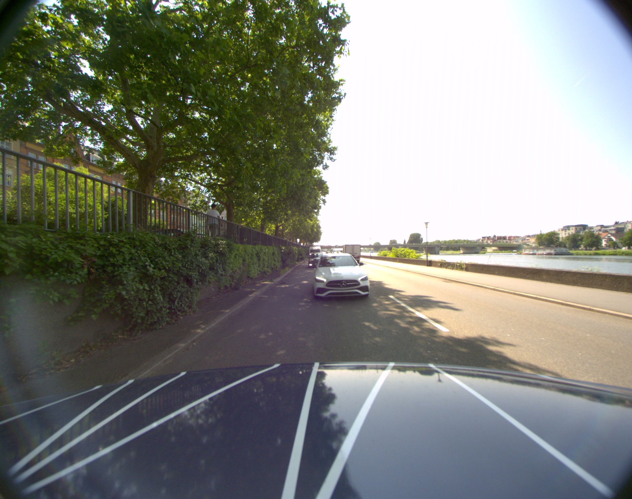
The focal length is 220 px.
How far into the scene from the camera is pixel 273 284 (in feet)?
35.7

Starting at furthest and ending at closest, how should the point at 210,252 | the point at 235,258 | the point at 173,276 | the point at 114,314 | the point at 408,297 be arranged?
the point at 235,258 > the point at 408,297 > the point at 210,252 > the point at 173,276 > the point at 114,314

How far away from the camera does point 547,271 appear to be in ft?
32.3

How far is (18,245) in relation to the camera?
2.46 m

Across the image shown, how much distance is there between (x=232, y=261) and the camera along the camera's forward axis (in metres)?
8.16

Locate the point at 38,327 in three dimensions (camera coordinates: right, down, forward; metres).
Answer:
(-3.45, 0.93, 2.75)

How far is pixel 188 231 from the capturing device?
6.36m

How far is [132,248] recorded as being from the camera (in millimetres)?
3843

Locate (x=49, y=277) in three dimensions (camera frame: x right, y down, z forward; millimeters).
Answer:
(-3031, 290, 2510)

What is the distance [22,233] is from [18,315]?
3.14ft

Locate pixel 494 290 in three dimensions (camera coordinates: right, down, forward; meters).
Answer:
(7.02, 1.54, 8.81)

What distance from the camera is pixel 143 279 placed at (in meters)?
3.73

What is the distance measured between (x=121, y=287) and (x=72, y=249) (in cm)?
77

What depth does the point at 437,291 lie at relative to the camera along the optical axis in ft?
29.9

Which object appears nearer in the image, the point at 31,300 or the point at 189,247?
the point at 31,300

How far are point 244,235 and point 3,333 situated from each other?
29.5 ft

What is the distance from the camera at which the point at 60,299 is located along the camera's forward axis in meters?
2.65

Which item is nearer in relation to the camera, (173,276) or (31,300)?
(31,300)

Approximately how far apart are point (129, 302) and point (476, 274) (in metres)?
16.4

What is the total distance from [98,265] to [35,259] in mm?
780

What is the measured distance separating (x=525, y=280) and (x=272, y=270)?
14383mm

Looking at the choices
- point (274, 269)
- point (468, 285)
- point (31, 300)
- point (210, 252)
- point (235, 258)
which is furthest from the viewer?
point (274, 269)

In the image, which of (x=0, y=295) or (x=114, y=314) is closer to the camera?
(x=0, y=295)
